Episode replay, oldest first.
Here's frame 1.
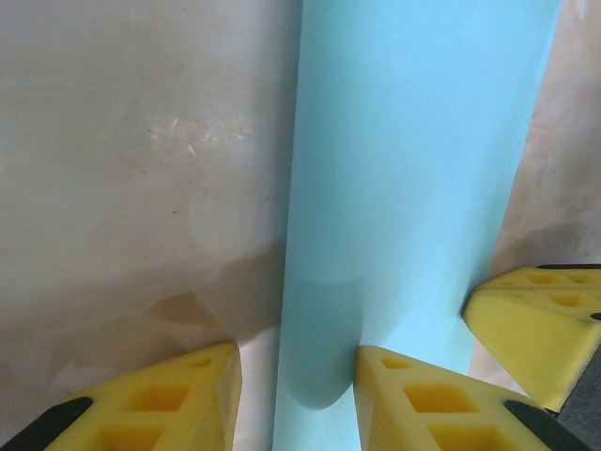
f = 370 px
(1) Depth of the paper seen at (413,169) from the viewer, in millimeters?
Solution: 99
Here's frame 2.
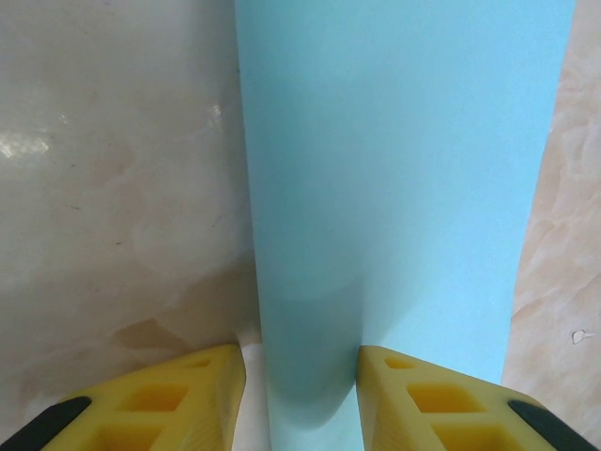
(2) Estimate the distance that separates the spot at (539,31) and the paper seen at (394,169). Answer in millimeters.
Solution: 54
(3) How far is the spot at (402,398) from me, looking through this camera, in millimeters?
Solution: 65
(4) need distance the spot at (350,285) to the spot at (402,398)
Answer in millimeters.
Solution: 33
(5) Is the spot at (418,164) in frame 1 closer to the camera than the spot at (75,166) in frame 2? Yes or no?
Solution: no
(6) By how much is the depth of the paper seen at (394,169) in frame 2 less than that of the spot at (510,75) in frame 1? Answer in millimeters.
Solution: 23
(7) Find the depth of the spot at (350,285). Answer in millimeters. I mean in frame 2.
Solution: 94
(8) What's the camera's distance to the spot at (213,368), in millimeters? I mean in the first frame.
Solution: 76
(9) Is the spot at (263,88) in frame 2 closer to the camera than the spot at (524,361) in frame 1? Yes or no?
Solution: yes
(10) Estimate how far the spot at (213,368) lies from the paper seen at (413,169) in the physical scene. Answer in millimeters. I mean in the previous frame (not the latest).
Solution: 70
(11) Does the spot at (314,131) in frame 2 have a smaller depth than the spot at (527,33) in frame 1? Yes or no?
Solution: yes
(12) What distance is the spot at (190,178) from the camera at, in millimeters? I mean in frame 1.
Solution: 75
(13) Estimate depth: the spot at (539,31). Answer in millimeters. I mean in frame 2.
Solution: 94
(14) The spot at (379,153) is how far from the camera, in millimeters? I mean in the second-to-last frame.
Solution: 91
